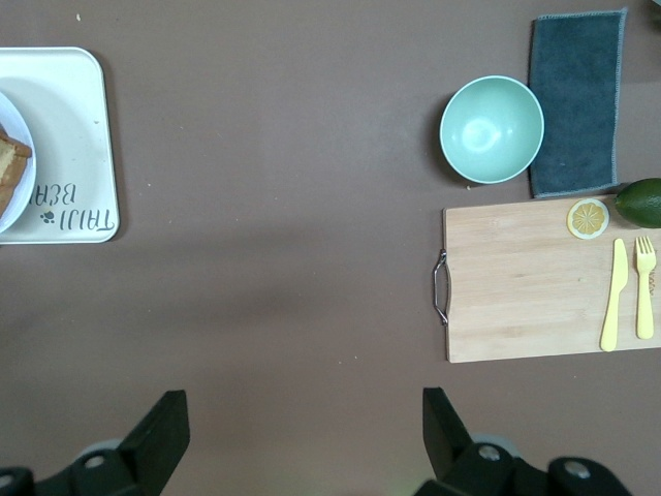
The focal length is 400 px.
To make space for a caption beside the bread at (14, 154), away from the lemon slice at (589, 217), should the image be padded on the right or left edge?
Left.
If a slot were just wide enough for the lemon slice at (589, 217) to pass through, could the green bowl at (492, 123) pass through it too?
No.
Which word should not go in the gap of 'in real life, the green bowl at (492, 123) is ___ than the lemon slice at (589, 217)', bigger or smaller?
Smaller.
Suppose a sheet of paper hides the photo's right half. Would most of the lemon slice at (589, 217) be hidden?
Yes.
Bucketing x into two bins where bin 0 is the left half, which does the green bowl at (492, 123) fall in, column 0 or column 1?
Column 1.
